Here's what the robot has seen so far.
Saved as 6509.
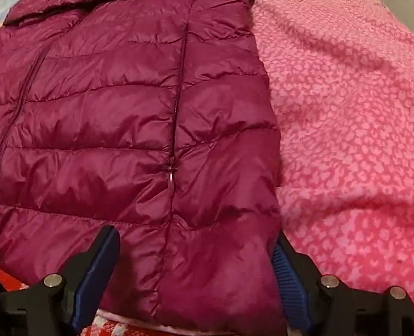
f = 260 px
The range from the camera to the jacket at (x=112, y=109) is 16cm.
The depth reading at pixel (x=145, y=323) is 11cm.
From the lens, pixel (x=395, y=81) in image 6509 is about 13cm away.
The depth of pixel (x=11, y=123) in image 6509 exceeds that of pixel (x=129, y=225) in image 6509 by 4cm.
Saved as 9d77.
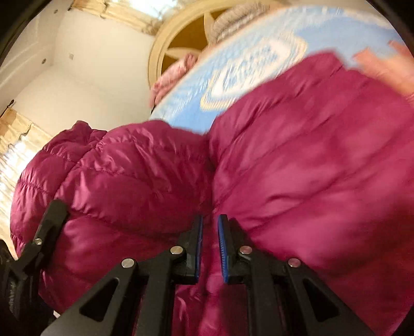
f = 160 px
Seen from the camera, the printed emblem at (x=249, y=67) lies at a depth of 33cm.
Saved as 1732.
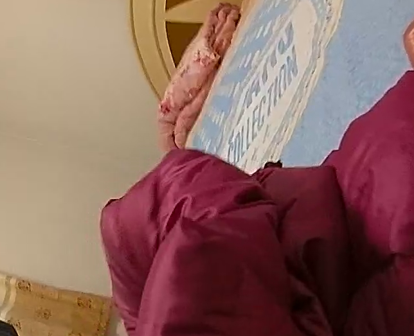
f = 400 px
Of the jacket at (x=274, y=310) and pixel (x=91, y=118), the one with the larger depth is pixel (x=91, y=118).
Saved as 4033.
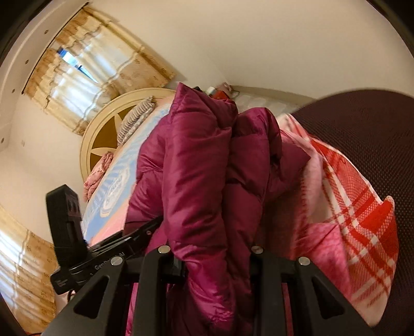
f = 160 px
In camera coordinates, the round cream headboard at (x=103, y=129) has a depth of 165cm.
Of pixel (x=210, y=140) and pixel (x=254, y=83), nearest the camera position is pixel (x=210, y=140).
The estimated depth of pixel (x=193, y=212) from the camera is 8cm.
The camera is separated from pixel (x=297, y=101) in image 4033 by 111cm.
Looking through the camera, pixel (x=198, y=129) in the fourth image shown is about 9cm away.
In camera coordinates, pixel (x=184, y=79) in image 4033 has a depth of 173cm.
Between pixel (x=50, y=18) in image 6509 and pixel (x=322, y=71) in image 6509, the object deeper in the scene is pixel (x=50, y=18) in image 6509.
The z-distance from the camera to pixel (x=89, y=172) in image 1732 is 246cm.
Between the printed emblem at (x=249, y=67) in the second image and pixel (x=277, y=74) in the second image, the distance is 13cm.
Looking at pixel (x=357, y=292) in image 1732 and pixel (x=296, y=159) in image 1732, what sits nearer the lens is pixel (x=357, y=292) in image 1732.
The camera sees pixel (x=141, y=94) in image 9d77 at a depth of 178cm.
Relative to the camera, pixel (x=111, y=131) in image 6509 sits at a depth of 15cm.
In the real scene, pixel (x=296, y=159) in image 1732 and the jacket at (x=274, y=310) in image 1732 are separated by 19cm, point to point.
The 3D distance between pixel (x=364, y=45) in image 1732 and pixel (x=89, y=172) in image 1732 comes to 241cm.
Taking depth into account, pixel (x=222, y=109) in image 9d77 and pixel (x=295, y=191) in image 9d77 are 28cm apart.
